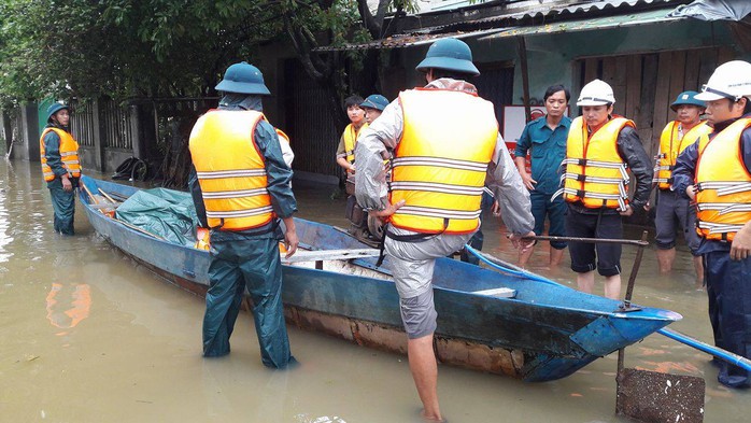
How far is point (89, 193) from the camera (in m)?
8.766
